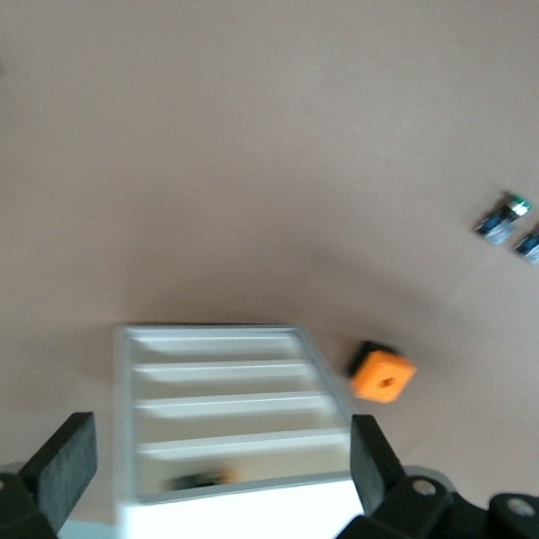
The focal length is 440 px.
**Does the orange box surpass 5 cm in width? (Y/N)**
Y

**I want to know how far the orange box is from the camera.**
74.3 cm

